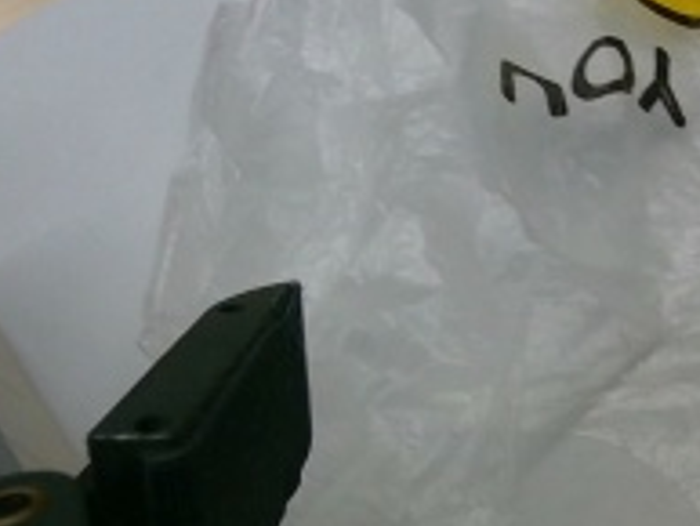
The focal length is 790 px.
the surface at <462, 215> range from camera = 25.1 centimeters
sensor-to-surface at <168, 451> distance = 7.0 centimeters
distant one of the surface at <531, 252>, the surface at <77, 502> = The surface at <531, 252>
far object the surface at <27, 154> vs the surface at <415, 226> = The surface at <27, 154>
